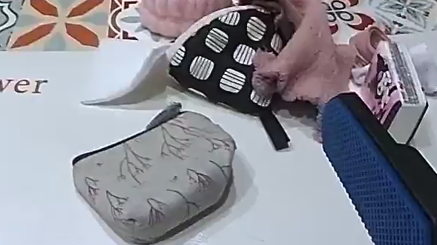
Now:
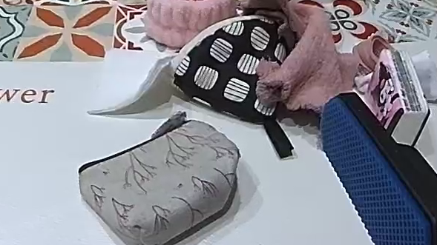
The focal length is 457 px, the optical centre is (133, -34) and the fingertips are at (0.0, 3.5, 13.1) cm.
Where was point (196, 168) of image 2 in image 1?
[191, 160]
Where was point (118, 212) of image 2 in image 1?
[112, 204]
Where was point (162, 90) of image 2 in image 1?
[157, 81]
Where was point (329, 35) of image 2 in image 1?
[326, 26]
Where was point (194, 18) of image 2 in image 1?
[190, 7]
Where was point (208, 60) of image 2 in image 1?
[204, 50]
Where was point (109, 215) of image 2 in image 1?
[103, 208]
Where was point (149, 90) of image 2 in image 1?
[144, 80]
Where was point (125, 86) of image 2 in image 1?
[119, 76]
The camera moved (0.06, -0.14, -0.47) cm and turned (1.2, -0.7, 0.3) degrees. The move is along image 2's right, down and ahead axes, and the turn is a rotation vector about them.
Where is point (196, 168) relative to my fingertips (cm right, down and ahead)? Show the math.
Match in image 1: (191, 160)
Lens distortion: too large to triangulate
Estimated depth ~ 24.8 cm
Right of the camera ~ 3.7 cm
Down from the camera ~ 11.8 cm
Offset = (right, down, depth) - fingertips = (3.7, 11.8, 24.8) - (0.0, 3.5, 13.1) = (3.7, 8.3, 11.7) cm
Would closing now pinch that exact spot? no
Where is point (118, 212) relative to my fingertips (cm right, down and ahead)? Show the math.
Match in image 1: (112, 204)
Lens distortion: too large to triangulate
Estimated depth ~ 23.1 cm
Right of the camera ~ -0.8 cm
Down from the camera ~ 13.9 cm
Offset = (right, down, depth) - fingertips = (-0.8, 13.9, 23.1) - (0.0, 3.5, 13.1) = (-0.8, 10.4, 10.0) cm
Would closing now pinch that exact spot? no
